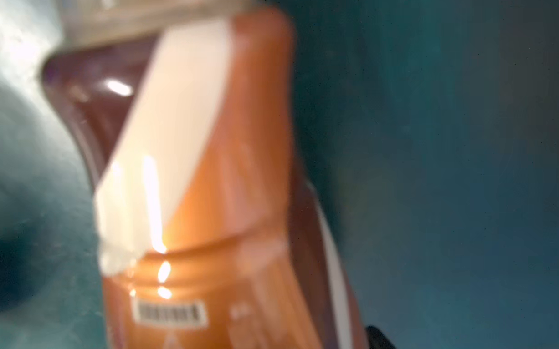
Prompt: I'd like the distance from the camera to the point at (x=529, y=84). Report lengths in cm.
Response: Approximately 8.4 centimetres.

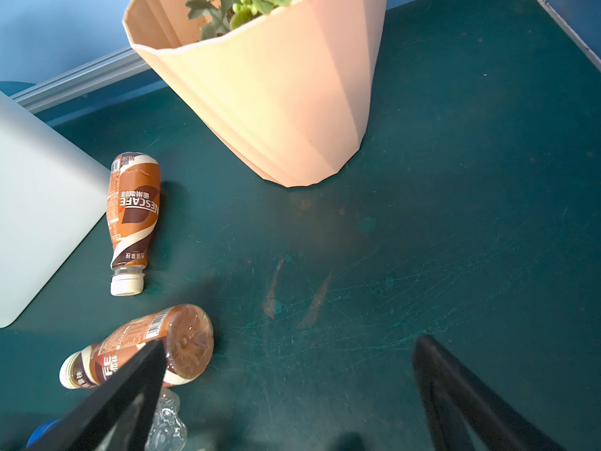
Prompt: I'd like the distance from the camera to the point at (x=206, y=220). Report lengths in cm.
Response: Approximately 30.9 centimetres.

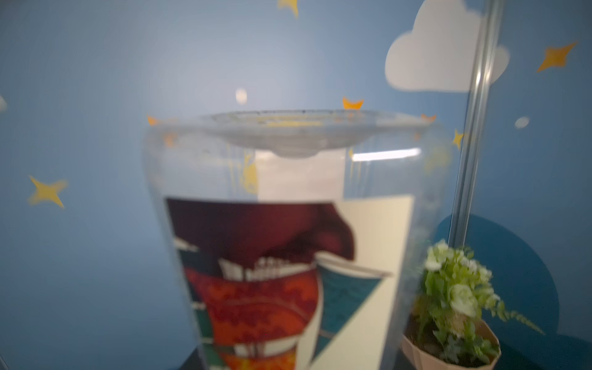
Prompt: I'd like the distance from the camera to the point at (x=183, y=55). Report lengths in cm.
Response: Approximately 34.4 centimetres.

